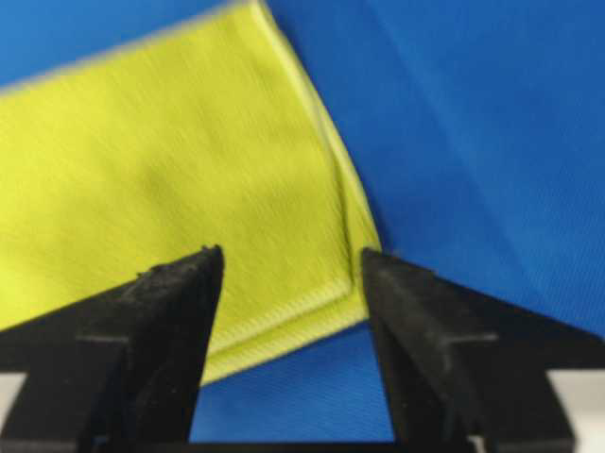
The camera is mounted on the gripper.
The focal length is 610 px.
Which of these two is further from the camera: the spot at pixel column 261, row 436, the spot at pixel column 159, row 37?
the spot at pixel column 159, row 37
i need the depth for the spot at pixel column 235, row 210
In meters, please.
0.262m
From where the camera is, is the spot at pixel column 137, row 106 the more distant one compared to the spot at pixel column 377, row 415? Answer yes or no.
yes
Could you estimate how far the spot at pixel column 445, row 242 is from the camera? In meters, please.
0.262m
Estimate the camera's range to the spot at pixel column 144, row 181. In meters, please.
0.268m
